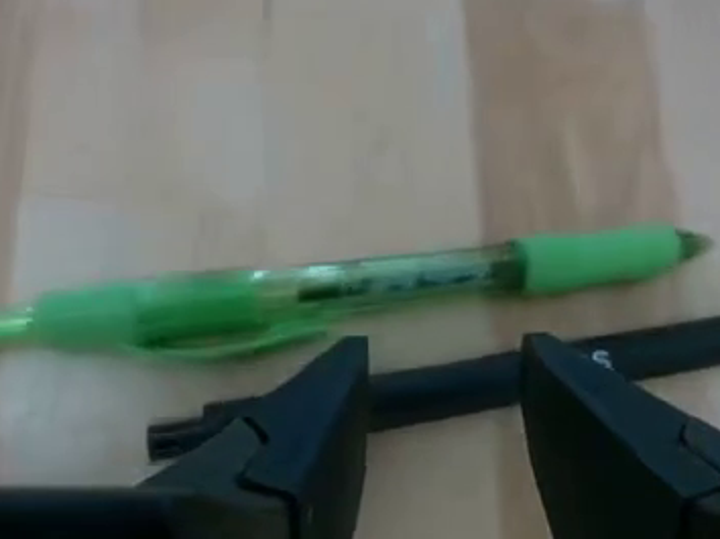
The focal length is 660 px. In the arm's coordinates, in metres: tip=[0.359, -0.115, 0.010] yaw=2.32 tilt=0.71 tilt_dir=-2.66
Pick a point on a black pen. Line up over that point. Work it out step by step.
Black pen: at (690, 338)
Going straight down, the gripper lands at: (428, 379)
Offset right in the image ≈ 0.055 m
Offset up in the image ≈ 0.009 m
Image right, in the arm's axes = (cos(yaw), sin(yaw)) = (cos(2.32), sin(2.32)) = (-0.681, 0.732)
Image up, in the arm's axes = (-sin(yaw), cos(yaw)) = (-0.732, -0.681)
Move = offset right · image right + offset up · image up = 0.055 · (-0.681, 0.732) + 0.009 · (-0.732, -0.681) = (-0.044, 0.034) m
New position = tip + move = (0.359, -0.115) + (-0.044, 0.034) = (0.315, -0.081) m
Length of the move = √((-0.044)² + 0.034²) = 0.056 m
Lined up before the move (within 0.02 m)? 0.056 ≥ 0.02, so no
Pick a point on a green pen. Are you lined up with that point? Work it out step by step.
Green pen: at (342, 287)
Going straight down, the gripper lands at: (428, 379)
Offset right in the image ≈ -0.016 m
Offset up in the image ≈ 0.016 m
Image right, in the arm's axes = (cos(yaw), sin(yaw)) = (cos(2.32), sin(2.32)) = (-0.681, 0.732)
Image up, in the arm's axes = (-sin(yaw), cos(yaw)) = (-0.732, -0.681)
Move = offset right · image right + offset up · image up = -0.016 · (-0.681, 0.732) + 0.016 · (-0.732, -0.681) = (-0.001, -0.023) m
New position = tip + move = (0.359, -0.115) + (-0.001, -0.023) = (0.358, -0.138) m
Length of the move = √((-0.001)² + (-0.023)²) = 0.023 m
Lined up (within 0.02 m)? 0.023 ≥ 0.02, so no
